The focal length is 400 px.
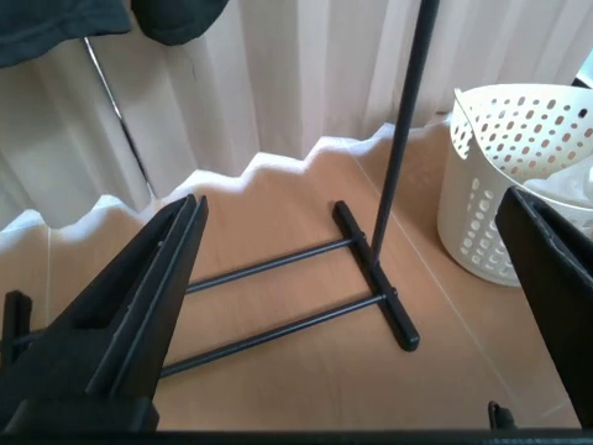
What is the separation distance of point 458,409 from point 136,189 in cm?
84.1

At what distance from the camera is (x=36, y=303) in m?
0.907

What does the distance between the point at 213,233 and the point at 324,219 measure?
28.2cm

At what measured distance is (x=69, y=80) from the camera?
773mm

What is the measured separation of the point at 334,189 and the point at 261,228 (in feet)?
0.770

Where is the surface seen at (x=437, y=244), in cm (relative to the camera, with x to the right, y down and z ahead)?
(35.3, 5.4, 98.9)

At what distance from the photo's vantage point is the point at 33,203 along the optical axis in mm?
914

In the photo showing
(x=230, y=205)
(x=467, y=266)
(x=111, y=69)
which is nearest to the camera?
(x=111, y=69)

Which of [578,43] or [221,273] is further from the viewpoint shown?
[578,43]

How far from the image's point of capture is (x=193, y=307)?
0.894 metres

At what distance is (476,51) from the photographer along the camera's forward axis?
1.103 meters

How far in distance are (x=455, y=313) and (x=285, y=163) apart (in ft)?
2.008

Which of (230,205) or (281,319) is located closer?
(281,319)

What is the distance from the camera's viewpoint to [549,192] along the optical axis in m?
0.741

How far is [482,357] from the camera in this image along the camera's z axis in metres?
0.806

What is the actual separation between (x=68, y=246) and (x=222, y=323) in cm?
43.9

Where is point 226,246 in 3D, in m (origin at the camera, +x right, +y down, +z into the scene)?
(-0.168, 0.058, 0.995)

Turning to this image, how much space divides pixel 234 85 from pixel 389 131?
1.740 ft

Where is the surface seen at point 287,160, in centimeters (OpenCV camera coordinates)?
(-2.6, -18.1, 117.9)

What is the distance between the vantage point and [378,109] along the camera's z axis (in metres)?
1.143

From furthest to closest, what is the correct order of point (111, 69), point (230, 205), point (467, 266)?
point (230, 205) > point (467, 266) > point (111, 69)

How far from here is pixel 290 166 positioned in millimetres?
1173

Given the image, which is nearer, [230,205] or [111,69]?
[111,69]
